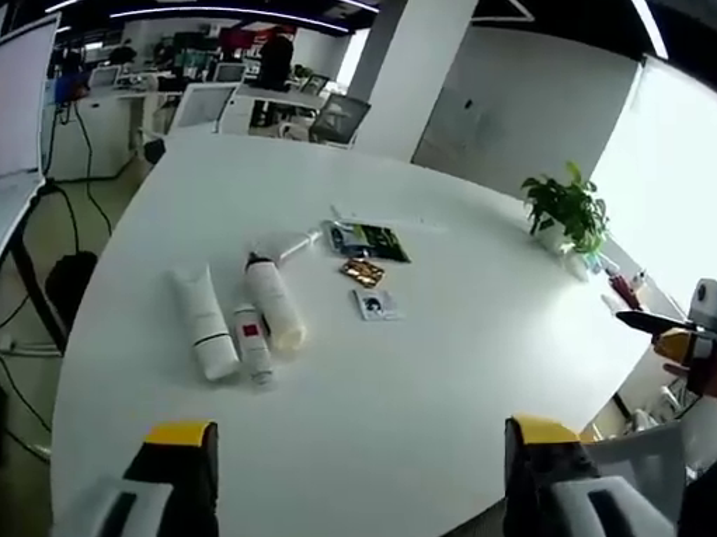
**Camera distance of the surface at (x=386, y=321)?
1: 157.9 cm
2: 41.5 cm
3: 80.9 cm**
2

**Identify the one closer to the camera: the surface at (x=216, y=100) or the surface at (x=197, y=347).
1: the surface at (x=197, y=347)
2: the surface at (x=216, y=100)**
1

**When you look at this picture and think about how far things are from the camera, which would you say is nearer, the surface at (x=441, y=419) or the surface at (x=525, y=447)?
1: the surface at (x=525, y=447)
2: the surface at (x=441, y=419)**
1

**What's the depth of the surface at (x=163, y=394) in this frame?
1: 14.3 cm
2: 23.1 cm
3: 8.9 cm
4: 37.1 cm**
2

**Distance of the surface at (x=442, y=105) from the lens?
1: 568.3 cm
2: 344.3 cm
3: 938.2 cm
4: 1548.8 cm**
2

